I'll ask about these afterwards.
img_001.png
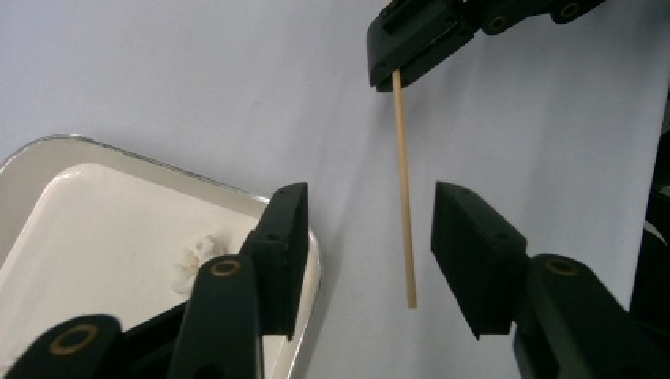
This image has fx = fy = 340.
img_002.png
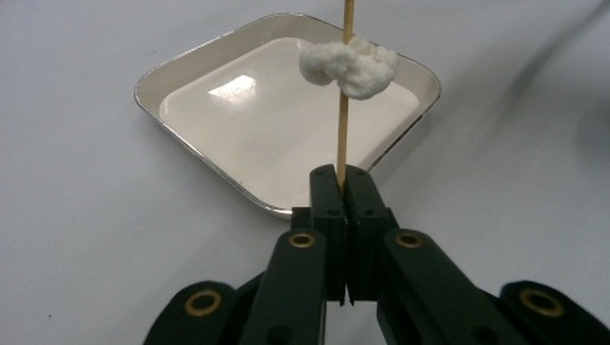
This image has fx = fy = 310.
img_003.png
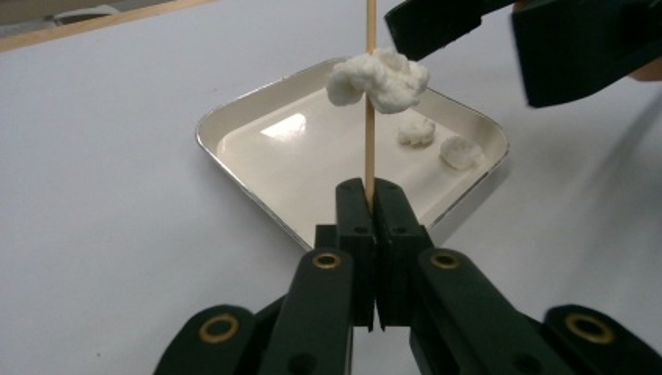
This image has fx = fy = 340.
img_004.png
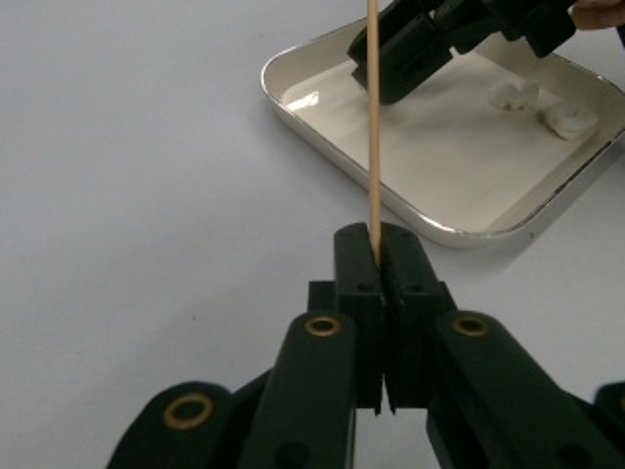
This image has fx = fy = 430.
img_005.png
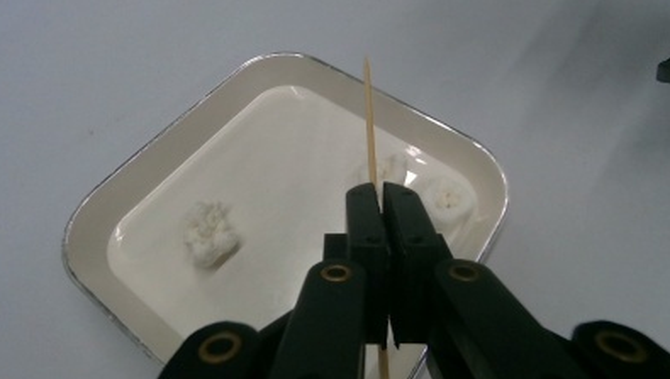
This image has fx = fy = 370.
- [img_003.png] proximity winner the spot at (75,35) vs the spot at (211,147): the spot at (211,147)
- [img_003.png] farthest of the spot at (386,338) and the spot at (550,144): the spot at (550,144)
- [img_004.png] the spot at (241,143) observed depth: 211 millimetres
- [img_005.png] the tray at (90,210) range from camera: 159 millimetres
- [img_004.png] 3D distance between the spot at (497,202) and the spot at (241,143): 124 millimetres
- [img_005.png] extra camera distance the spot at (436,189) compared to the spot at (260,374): 109 millimetres
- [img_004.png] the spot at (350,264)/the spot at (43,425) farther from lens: the spot at (43,425)
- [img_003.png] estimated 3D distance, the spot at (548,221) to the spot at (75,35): 431 millimetres
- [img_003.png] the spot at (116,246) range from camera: 166 millimetres
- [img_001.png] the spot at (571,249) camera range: 154 millimetres
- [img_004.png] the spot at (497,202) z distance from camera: 188 millimetres
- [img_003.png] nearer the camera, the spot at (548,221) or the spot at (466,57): the spot at (548,221)
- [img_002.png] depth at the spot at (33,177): 166 millimetres
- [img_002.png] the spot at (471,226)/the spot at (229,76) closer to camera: the spot at (471,226)
